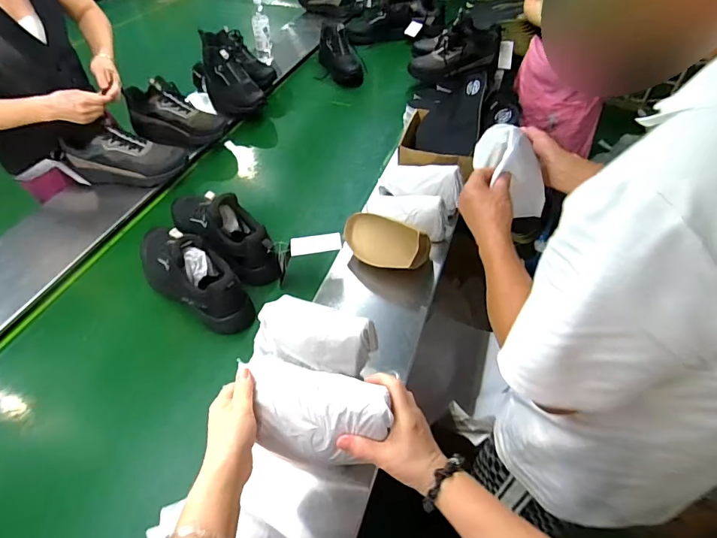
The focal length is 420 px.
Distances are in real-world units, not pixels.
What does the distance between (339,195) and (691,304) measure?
3.344 feet

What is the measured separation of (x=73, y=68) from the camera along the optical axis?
106.9cm

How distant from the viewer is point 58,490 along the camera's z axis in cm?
69.0

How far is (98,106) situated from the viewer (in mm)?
979

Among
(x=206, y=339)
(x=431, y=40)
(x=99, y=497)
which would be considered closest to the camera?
(x=99, y=497)

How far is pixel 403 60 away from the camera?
1.576 m

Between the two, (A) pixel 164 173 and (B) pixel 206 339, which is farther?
(A) pixel 164 173

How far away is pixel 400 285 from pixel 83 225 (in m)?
0.814

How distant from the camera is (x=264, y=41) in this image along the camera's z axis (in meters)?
1.583

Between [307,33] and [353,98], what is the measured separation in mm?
806

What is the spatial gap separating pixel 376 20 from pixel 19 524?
197.2 centimetres

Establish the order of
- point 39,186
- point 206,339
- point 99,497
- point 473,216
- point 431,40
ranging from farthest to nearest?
point 431,40 → point 39,186 → point 206,339 → point 99,497 → point 473,216

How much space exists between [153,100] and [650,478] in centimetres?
136.8

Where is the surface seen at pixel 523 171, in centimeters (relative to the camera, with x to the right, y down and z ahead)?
(26.6, -15.7, 67.4)

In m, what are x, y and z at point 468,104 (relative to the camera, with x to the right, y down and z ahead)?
(0.296, -0.442, 1.125)

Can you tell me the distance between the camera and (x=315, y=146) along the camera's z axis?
1.394 m

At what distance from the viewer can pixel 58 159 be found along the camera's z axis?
1.096 metres

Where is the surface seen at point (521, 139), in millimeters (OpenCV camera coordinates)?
(257, -204, 658)

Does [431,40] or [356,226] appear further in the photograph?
[431,40]

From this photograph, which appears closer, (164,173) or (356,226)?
(356,226)

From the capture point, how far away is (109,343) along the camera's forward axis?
854 mm

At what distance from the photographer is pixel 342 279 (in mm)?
904

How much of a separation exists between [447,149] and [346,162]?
32.5 cm
